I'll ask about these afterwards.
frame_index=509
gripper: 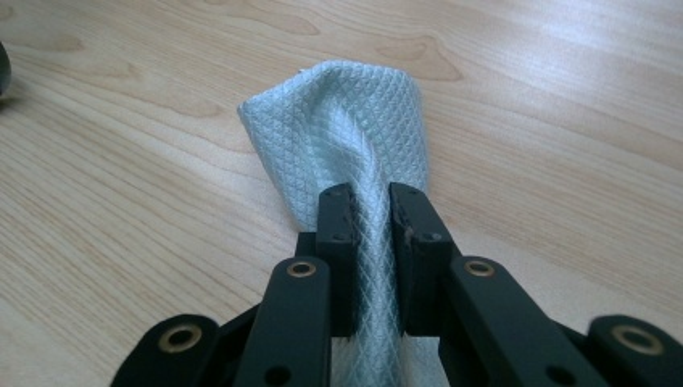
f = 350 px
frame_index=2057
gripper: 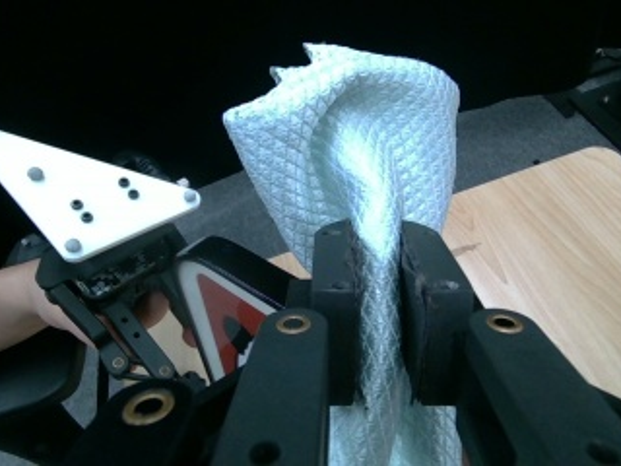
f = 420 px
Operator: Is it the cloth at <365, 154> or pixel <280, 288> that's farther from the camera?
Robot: pixel <280, 288>
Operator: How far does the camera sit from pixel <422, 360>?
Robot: roughly 0.076 m
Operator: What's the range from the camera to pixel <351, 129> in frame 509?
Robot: roughly 0.096 m
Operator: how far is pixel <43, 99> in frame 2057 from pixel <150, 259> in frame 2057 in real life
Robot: roughly 1.046 m
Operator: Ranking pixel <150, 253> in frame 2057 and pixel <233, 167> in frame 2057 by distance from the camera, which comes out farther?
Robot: pixel <233, 167> in frame 2057
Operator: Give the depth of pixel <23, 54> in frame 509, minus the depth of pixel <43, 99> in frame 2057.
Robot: -0.890 m
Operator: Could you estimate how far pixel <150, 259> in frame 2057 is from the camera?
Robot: roughly 0.231 m
